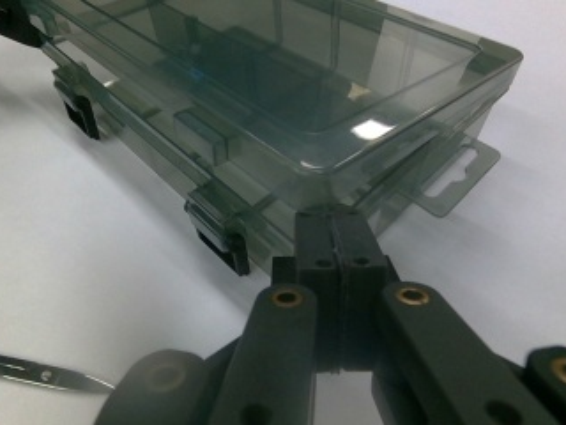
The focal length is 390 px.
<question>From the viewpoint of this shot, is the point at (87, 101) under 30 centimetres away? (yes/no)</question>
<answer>yes</answer>
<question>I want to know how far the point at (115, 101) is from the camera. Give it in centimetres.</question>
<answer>16.2 centimetres</answer>
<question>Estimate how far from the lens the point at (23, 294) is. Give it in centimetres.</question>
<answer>15.0 centimetres</answer>
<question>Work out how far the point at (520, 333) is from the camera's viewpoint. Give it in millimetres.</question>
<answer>130 millimetres</answer>
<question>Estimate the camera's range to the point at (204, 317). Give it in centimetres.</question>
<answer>14.0 centimetres</answer>
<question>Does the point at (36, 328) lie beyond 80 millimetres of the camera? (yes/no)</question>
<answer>yes</answer>
